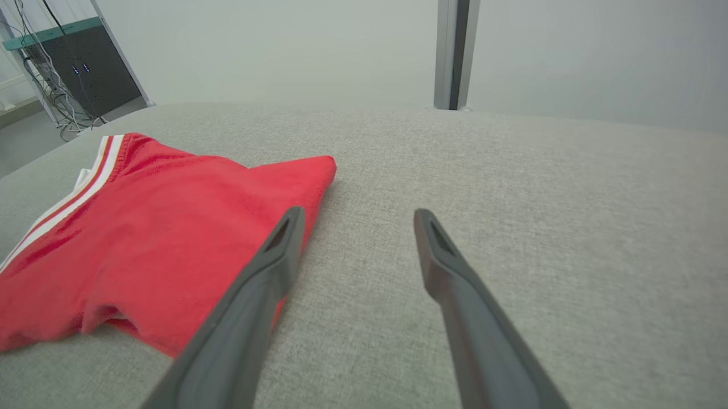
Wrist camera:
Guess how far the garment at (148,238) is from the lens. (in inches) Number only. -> 6.2
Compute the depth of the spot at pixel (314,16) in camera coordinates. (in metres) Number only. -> 0.603
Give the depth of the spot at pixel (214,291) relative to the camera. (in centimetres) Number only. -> 13.2
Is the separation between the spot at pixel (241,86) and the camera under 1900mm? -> Yes.
